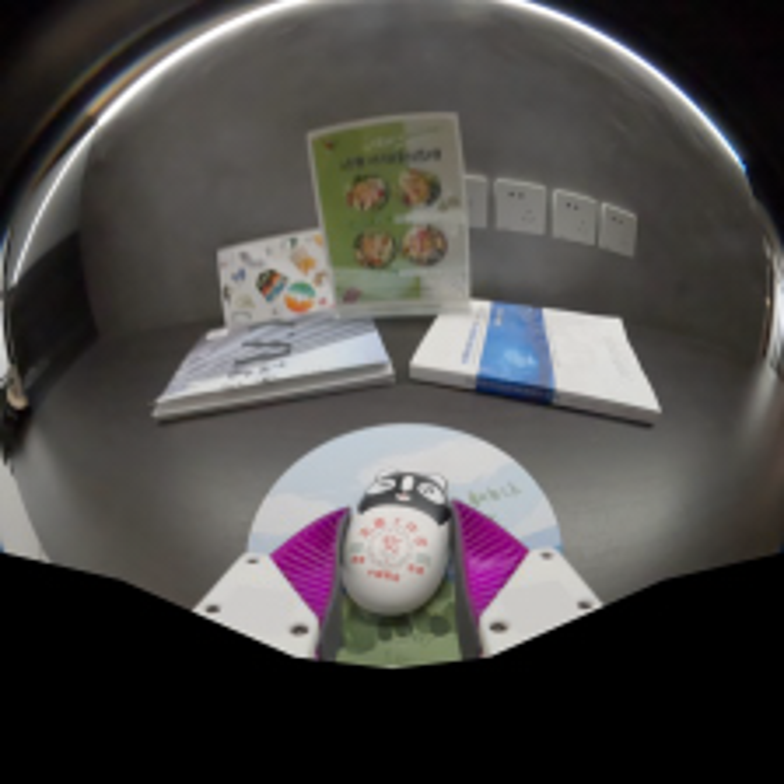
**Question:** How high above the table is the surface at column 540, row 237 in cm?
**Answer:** 14.1

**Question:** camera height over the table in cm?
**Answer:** 19.2

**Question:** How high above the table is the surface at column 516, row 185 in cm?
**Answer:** 22.9

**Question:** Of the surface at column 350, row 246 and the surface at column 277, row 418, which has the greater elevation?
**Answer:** surface at column 350, row 246

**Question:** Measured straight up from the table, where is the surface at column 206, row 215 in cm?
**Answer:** 23.2

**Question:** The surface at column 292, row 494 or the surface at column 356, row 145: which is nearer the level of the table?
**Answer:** surface at column 292, row 494

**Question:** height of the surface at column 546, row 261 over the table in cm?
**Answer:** 9.8

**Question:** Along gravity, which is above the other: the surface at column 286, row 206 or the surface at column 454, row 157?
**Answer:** surface at column 454, row 157

